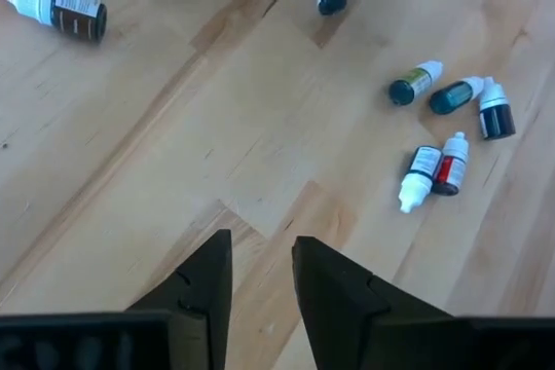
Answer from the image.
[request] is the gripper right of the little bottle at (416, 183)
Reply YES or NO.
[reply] NO
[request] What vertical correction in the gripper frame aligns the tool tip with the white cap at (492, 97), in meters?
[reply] up 0.035
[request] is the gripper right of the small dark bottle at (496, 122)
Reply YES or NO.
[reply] NO
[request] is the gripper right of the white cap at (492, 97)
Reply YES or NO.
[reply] NO
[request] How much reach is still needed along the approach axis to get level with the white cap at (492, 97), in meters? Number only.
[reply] 0.164
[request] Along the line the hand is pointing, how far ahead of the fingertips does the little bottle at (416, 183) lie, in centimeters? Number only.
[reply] 11.0
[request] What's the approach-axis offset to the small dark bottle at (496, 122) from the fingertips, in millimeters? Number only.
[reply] 156
